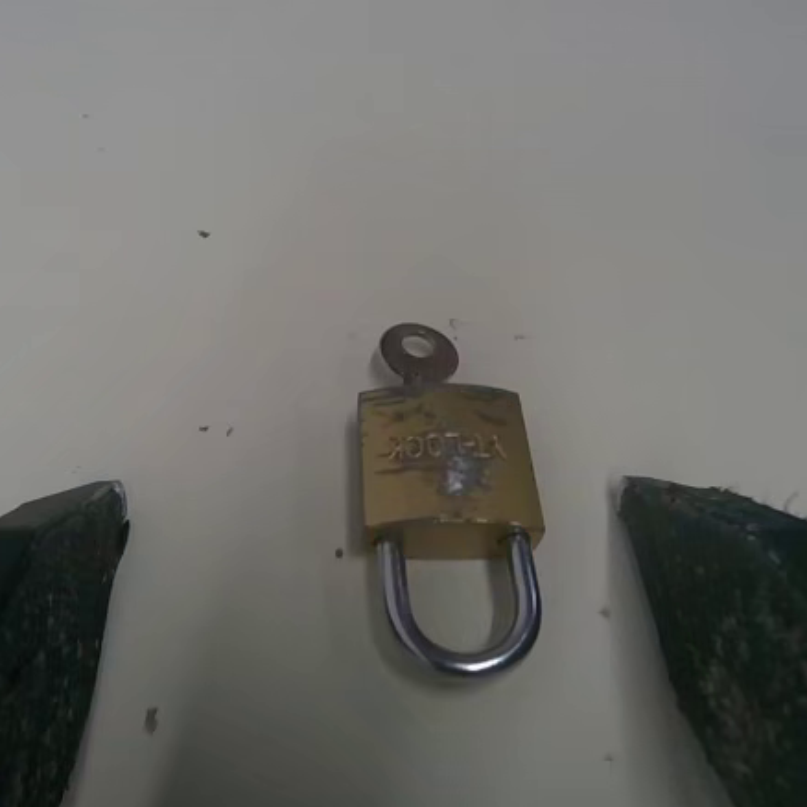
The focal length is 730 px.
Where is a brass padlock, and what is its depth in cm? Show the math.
Location: (448, 478)
Endpoints: (363, 503), (537, 495)
Span in the image = sqrt((537 - 363)^2 + (503 - 495)^2) = 174 px
Physical span: about 2.3 cm
Distance from the camera = focal length * physical span / span in the image = 730 * 2.3 / 174 = 9.6 cm
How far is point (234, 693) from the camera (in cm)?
9.1
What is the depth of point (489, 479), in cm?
9.4
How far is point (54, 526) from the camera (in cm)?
7.9
